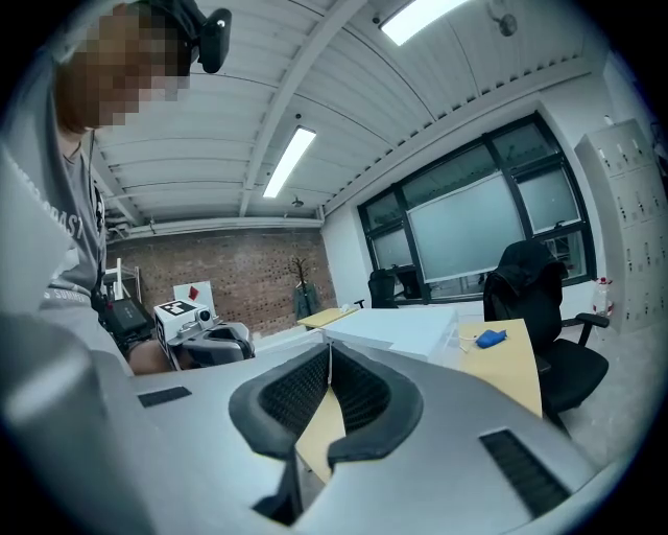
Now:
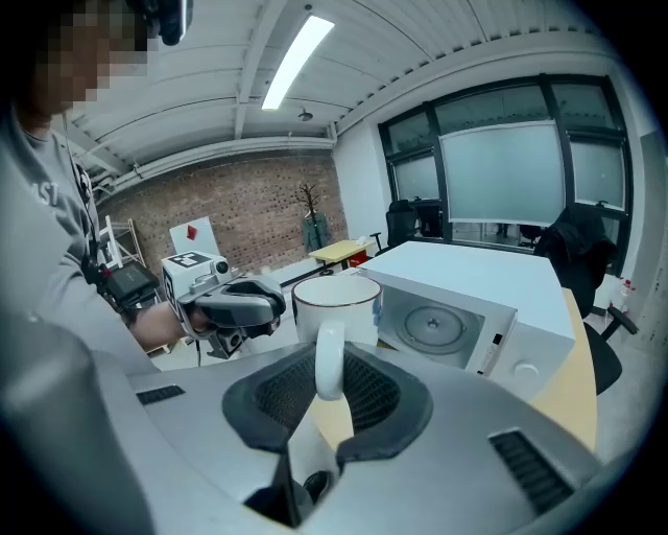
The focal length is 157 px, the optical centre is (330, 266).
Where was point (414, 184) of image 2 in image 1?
[391, 253]
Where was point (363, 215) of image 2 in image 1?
[349, 284]
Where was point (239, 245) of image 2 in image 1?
[234, 309]
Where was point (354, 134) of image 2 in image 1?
[338, 215]
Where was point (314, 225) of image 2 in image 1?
[304, 294]
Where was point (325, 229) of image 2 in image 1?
[314, 298]
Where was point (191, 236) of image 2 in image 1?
[192, 296]
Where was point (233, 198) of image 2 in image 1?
[233, 266]
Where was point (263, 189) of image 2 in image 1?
[260, 261]
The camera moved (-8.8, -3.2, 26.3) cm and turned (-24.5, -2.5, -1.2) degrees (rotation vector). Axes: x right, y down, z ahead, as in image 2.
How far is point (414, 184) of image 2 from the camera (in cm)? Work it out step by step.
In image 1: (391, 253)
Lens distortion: too large to triangulate
Depth: about 236.0 cm
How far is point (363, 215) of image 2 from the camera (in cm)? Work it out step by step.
In image 1: (349, 284)
Lens distortion: small
Without the rotation = (349, 284) rotated by (24.5, 2.5, 1.2) degrees = (357, 216)
Parallax in x = 357 - 363 = -6 px, too small to triangulate
Depth: about 315.1 cm
